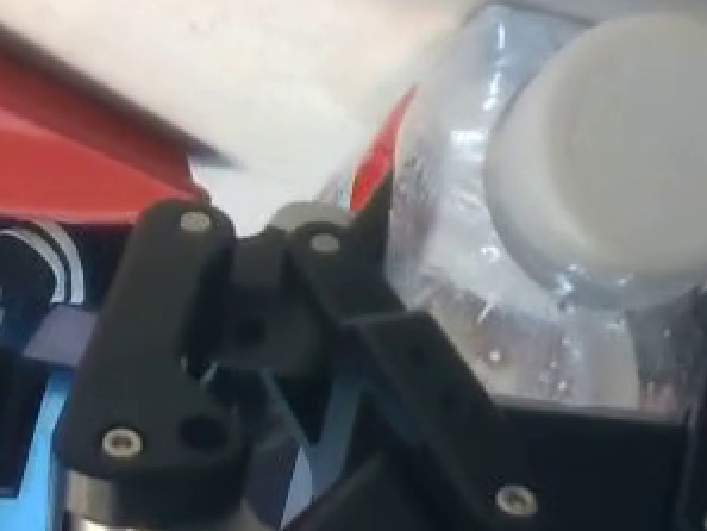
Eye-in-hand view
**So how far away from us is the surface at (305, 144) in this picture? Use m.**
0.43 m

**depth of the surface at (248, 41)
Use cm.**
32 cm

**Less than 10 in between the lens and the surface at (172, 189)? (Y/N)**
N

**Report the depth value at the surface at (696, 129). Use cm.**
18 cm

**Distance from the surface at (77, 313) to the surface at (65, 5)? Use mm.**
3117 mm

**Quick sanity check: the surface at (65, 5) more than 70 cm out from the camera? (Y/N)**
N

